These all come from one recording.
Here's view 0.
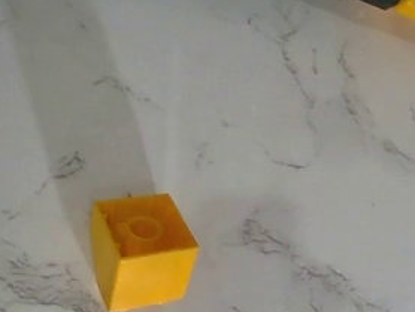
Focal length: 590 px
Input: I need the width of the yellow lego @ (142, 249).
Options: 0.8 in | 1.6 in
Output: 1.6 in
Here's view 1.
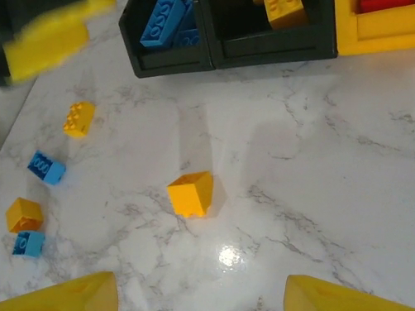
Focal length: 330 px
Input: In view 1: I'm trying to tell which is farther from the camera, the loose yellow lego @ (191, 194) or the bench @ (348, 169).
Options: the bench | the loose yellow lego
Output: the loose yellow lego
